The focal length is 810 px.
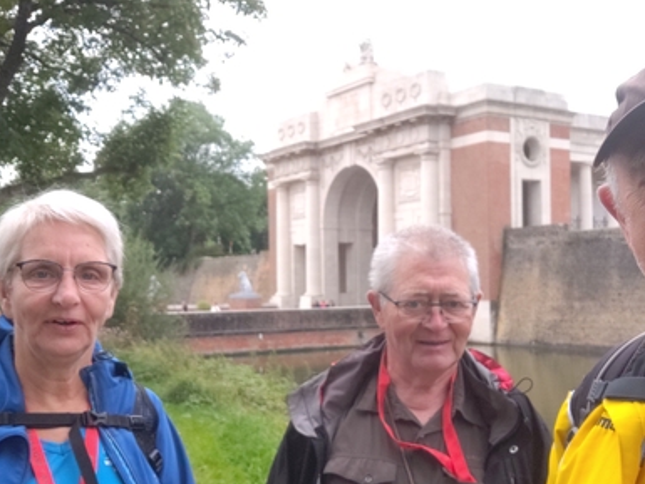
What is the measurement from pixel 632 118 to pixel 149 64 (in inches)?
499

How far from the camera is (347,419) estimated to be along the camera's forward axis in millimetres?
2270

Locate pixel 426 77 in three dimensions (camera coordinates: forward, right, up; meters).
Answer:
(30.64, 3.92, 6.16)

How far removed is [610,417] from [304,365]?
24372 mm

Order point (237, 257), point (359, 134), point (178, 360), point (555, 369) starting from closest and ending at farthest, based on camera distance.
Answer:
point (178, 360)
point (555, 369)
point (359, 134)
point (237, 257)

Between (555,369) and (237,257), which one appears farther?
(237,257)

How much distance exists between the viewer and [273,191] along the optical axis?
40.2 metres

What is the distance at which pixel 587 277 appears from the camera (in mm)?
26961

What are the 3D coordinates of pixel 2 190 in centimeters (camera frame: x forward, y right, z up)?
(1327, -513, 82)

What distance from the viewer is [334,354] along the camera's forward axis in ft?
93.0

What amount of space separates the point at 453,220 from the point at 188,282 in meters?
21.4

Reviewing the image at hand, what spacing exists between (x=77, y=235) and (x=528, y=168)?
2921cm

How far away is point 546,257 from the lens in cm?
2829

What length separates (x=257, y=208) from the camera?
4905 cm

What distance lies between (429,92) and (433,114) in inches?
34.8

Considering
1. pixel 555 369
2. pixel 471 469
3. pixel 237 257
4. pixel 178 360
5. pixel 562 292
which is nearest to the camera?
pixel 471 469

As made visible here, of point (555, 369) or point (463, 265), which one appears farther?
point (555, 369)

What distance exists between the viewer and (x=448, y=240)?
2.39 meters

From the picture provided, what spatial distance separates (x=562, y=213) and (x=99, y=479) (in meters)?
30.9

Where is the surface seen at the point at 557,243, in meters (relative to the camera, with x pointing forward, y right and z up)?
(28.21, 8.27, -0.06)

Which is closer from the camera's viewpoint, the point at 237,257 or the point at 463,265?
the point at 463,265

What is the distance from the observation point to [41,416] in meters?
1.94

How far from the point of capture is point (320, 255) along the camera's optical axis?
36.7m
